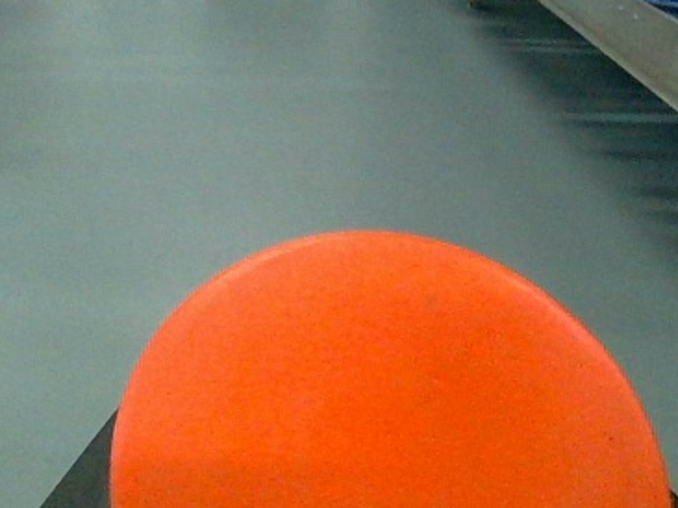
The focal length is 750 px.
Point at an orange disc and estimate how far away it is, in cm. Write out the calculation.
Position in the image: (393, 455)
Edge pixels: (112, 450), (660, 450)
Apparent span = 660 − 112 = 548 px
True span ≈ 4.7 cm
Depth = focal length × true span / apparent span = 750 × 4.7 / 548 = 6.4 cm
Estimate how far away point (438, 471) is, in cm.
6.3
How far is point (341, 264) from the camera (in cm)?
6.6
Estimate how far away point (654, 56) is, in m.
1.111
